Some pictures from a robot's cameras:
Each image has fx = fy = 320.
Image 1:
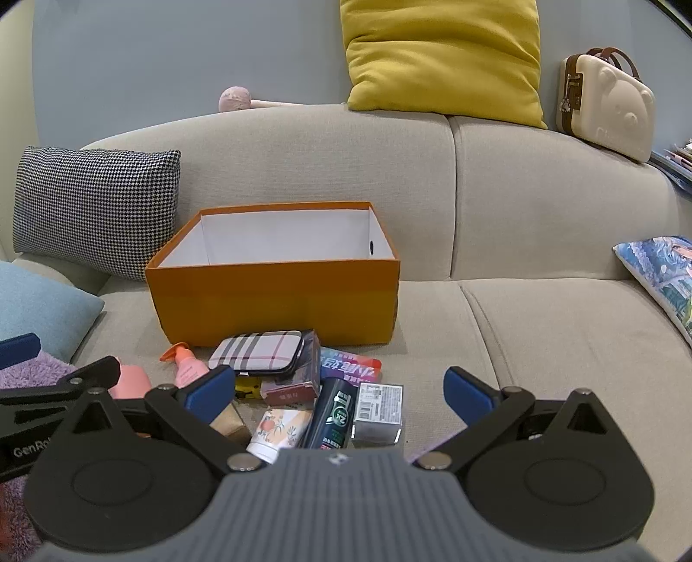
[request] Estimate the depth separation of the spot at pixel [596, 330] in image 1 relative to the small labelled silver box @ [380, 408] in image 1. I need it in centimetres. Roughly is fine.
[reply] 10
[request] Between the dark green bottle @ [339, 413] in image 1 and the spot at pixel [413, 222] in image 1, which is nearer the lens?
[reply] dark green bottle @ [339, 413] in image 1
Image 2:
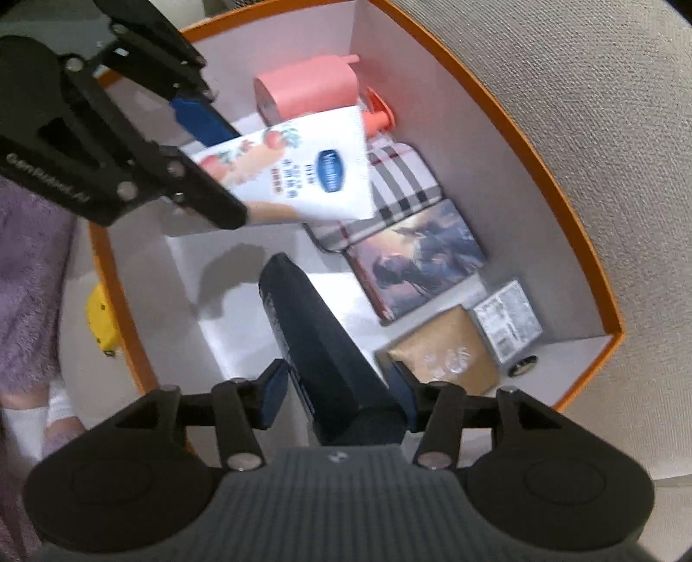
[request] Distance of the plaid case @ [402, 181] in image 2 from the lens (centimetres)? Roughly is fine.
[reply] 24
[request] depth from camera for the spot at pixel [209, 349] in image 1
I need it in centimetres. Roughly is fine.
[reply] 40
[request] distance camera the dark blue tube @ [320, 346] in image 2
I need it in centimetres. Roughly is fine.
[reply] 13
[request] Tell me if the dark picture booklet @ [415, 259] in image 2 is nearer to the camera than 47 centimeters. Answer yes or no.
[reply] yes
